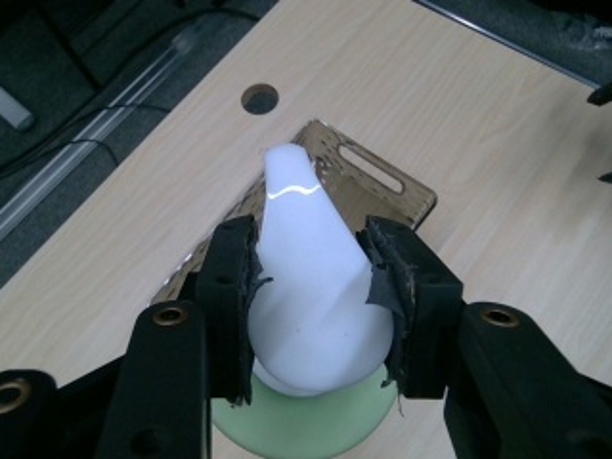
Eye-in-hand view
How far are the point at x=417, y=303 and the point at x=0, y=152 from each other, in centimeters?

around 153.3 centimeters

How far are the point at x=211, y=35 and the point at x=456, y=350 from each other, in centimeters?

around 148.9 centimeters

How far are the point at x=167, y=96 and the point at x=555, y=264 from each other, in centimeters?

around 118.1 centimeters

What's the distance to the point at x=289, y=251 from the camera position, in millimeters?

around 106 millimeters

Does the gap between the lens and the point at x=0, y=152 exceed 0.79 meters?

yes

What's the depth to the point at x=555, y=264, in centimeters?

around 46.4 centimeters

